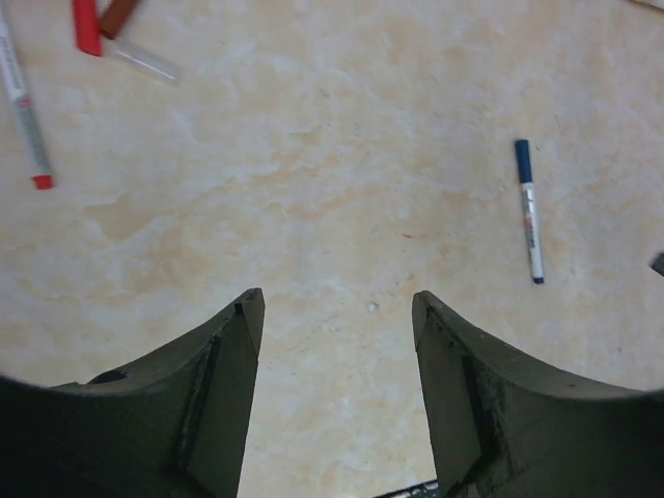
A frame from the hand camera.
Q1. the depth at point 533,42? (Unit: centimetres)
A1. approx. 39.6cm

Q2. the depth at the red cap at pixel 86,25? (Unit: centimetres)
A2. approx. 25.2cm

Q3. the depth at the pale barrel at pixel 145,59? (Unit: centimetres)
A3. approx. 27.2cm

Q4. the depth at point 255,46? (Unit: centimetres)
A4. approx. 29.9cm

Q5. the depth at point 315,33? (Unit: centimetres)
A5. approx. 31.6cm

